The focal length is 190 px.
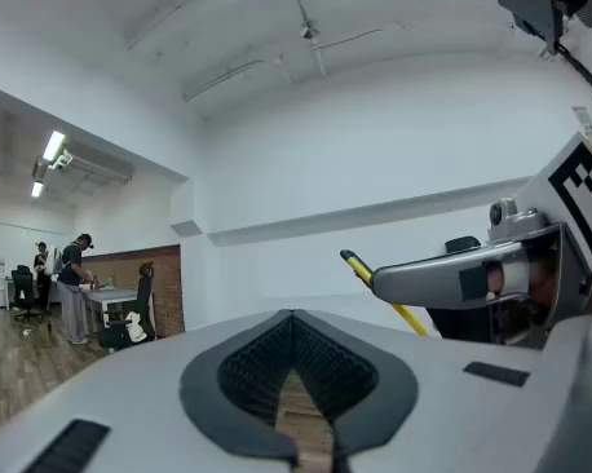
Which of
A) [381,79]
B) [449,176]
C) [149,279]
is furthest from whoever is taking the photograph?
[149,279]

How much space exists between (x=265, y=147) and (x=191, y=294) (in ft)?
5.89

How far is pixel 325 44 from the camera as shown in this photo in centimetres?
131.5

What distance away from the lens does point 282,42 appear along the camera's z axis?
140.9 cm

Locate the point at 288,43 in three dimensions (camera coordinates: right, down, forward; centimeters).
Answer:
(-5.7, -193.1, 141.9)

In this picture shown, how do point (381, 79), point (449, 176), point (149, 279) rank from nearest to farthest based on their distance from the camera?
point (449, 176), point (381, 79), point (149, 279)

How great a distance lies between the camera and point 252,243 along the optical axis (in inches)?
78.80

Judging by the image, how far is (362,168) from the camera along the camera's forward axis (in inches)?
60.56

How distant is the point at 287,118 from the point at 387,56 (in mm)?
1296

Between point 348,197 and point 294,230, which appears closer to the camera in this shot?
point 348,197

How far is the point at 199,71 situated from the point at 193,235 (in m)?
1.95

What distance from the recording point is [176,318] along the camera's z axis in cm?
235.5

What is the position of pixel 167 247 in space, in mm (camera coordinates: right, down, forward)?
(-1770, 179, 2402)

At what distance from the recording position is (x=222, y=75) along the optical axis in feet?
5.35

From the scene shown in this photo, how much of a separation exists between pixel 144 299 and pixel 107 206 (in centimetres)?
311.6

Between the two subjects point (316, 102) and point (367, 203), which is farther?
point (316, 102)

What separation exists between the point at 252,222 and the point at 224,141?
3.644 ft

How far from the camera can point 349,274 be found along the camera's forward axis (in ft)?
5.49

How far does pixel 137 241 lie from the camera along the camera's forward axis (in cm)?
257.5

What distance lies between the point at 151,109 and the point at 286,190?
1.64 m

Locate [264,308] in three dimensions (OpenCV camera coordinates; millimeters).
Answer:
(-316, 730, 1917)

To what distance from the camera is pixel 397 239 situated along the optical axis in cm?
155.1

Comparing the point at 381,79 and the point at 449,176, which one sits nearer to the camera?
the point at 449,176
